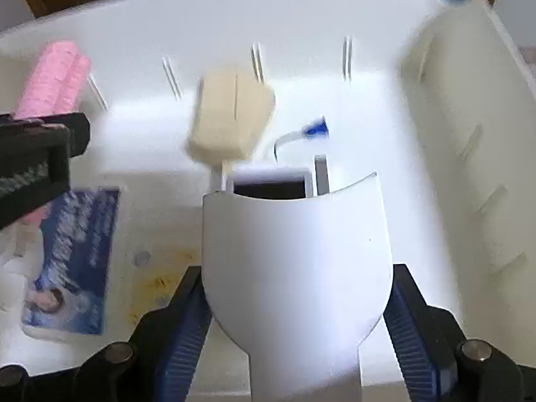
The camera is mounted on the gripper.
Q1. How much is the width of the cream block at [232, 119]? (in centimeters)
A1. 4.0

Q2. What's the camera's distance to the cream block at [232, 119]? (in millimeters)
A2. 218

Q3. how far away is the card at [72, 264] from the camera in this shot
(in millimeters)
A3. 167

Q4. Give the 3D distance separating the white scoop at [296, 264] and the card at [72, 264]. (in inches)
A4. 5.3

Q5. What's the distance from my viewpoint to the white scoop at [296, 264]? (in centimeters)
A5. 9.4

